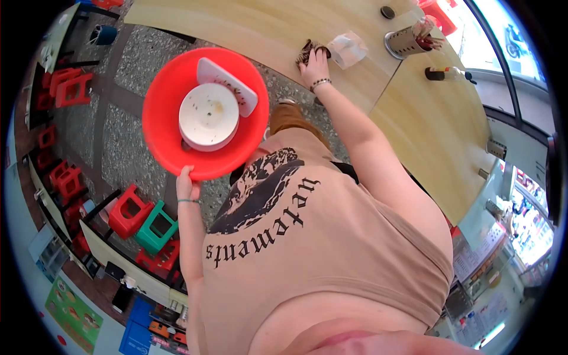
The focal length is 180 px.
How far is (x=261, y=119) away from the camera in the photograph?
0.434m

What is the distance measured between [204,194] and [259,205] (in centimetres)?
141.1

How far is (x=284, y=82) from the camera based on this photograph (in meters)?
1.144

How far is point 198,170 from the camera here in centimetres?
44.8

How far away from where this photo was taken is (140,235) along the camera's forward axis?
123.8 centimetres

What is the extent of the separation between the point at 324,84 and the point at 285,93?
0.851 m

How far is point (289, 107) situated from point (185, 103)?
0.445 m

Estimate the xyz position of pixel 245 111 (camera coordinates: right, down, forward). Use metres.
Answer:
(-0.116, -0.208, 0.508)

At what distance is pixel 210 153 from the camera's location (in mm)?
508

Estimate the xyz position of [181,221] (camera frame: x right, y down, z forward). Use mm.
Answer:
(-247, 99, 382)

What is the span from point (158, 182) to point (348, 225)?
5.930 ft

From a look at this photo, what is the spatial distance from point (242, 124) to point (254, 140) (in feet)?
0.382

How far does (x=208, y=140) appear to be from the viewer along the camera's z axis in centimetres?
48.3

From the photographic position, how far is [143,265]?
69.18 inches

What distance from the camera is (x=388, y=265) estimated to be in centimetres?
13.8

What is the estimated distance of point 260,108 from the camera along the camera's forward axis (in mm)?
433

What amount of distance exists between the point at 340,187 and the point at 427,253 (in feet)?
0.452

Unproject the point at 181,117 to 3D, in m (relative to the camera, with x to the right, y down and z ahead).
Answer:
(-0.290, -0.179, 0.436)
